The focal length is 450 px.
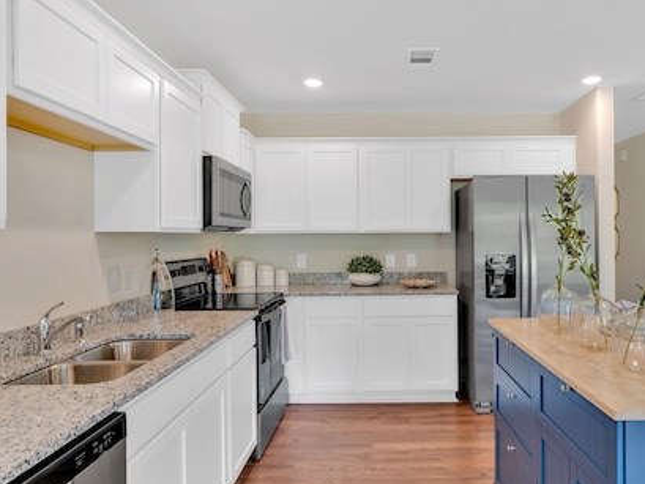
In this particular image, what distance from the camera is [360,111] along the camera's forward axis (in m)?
4.18

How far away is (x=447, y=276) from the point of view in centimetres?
412

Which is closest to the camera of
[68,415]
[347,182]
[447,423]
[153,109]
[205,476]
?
[68,415]

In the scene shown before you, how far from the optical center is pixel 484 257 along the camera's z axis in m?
3.36

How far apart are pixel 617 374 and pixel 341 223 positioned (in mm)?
2810

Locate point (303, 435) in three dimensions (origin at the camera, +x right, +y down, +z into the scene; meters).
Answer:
(-0.11, 1.32, 3.12)

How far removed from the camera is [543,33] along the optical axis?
2.50 meters

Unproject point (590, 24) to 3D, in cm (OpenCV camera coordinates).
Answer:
(148, -120, 236)

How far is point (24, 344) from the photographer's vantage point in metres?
1.95

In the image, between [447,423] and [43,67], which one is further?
[447,423]

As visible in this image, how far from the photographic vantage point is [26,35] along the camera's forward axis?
1532 mm

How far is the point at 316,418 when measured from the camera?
340cm

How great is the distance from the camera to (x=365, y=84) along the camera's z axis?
344cm

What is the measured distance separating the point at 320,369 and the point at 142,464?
7.48 ft

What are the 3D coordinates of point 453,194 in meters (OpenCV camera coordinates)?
(1.19, -0.42, 3.97)

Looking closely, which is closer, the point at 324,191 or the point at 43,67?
the point at 43,67

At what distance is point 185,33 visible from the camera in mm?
2727

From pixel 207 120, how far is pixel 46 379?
1818 millimetres

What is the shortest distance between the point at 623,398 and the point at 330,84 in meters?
2.95

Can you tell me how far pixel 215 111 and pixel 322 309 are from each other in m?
1.66

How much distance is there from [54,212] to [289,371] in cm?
213

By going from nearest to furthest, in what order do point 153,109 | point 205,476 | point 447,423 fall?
point 205,476
point 153,109
point 447,423

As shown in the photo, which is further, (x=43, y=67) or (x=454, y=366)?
(x=454, y=366)
